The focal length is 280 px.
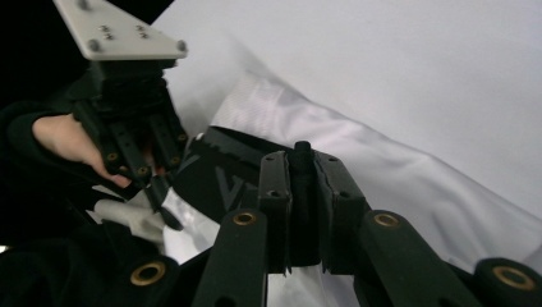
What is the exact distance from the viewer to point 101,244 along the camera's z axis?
334mm

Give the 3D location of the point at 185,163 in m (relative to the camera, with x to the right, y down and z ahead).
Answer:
(-0.053, 0.006, 0.173)

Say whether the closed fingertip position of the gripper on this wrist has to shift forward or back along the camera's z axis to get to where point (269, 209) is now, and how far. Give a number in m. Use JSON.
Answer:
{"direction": "back", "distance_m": 0.039}

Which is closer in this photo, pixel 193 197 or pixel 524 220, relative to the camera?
pixel 524 220

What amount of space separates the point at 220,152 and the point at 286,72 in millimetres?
129

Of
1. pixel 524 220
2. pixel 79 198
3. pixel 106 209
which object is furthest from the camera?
pixel 79 198

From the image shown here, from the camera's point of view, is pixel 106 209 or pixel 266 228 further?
pixel 106 209

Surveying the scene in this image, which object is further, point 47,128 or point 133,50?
point 47,128

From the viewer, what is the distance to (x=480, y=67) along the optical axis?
16.4 cm

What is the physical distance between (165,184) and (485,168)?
0.623 ft

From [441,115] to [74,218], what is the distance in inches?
57.15

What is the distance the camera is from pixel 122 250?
32.5 cm

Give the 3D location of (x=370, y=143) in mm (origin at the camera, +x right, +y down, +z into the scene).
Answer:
(65, -6, 181)

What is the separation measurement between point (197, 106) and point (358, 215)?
0.891 feet

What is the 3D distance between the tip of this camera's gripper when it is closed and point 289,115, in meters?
0.096

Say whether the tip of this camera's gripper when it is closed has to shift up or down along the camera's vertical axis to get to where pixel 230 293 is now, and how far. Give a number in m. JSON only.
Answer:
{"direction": "down", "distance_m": 0.018}

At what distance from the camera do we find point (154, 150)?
22.4 centimetres

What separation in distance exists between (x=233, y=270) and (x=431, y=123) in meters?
0.159

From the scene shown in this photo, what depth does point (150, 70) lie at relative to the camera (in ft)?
0.642

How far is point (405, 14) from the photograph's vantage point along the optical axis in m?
0.209

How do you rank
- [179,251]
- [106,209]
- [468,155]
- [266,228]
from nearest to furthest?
[266,228] < [468,155] < [179,251] < [106,209]

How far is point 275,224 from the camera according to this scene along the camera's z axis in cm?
7.4

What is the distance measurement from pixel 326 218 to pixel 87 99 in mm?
202

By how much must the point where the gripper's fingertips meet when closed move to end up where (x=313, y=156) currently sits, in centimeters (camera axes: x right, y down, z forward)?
(0.8, -0.5, -0.4)

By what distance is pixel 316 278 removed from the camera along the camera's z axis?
6.21 inches

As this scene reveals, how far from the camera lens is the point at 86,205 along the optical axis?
4.137 feet

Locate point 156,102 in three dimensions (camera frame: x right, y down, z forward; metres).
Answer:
(-0.092, -0.041, 0.224)
